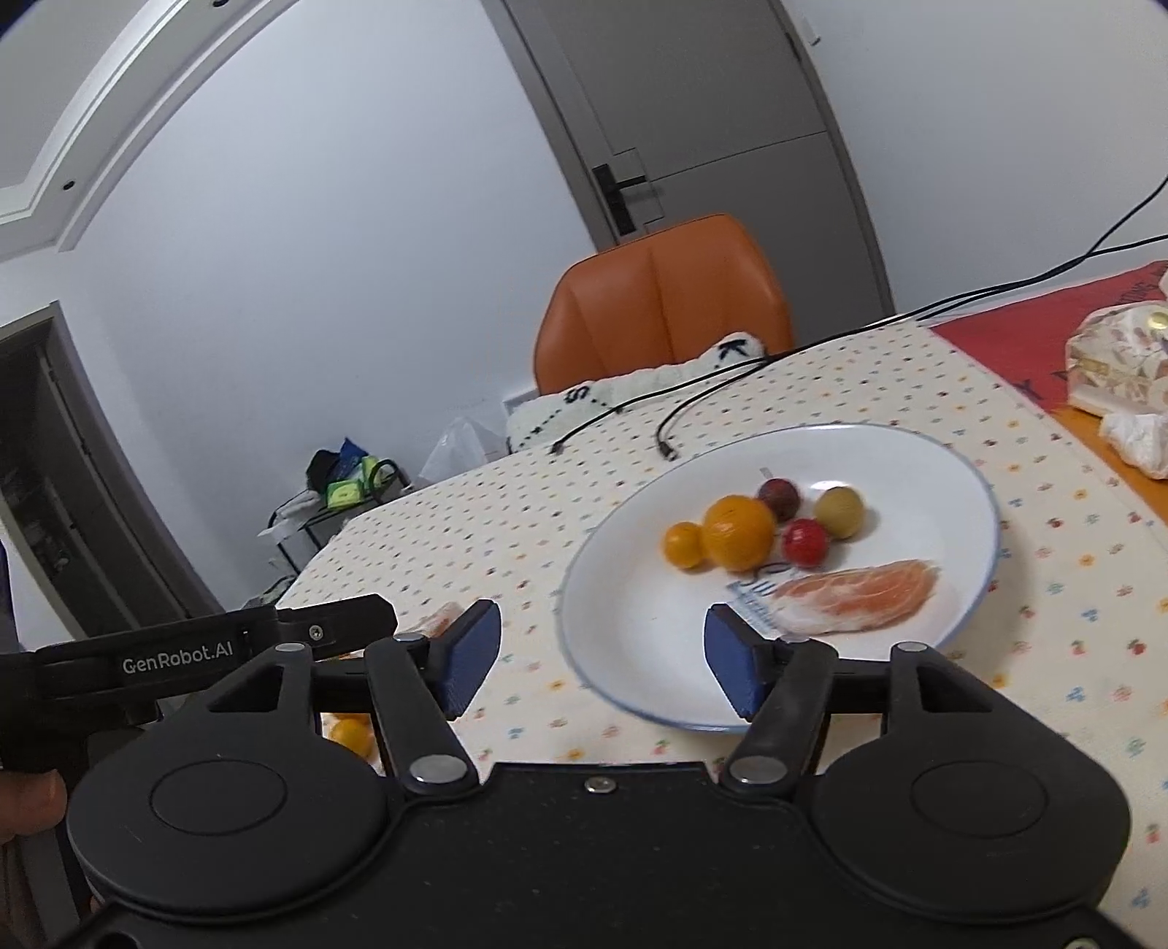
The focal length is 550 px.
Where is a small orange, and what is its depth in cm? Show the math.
Location: (683, 552)
Edges: (678, 523), (686, 569)
Apparent span = √((686 - 678)² + (569 - 523)²) = 47 px
True span ≈ 2.4 cm
Distance from the camera = focal length · true span / apparent span = 550 · 2.4 / 47 = 28.1 cm
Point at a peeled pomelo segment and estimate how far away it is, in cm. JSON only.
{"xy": [869, 598], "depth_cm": 19.1}
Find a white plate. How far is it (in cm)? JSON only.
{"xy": [630, 617], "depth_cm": 26.1}
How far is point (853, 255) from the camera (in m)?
1.514
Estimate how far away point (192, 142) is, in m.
1.399
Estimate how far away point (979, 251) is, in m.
0.909
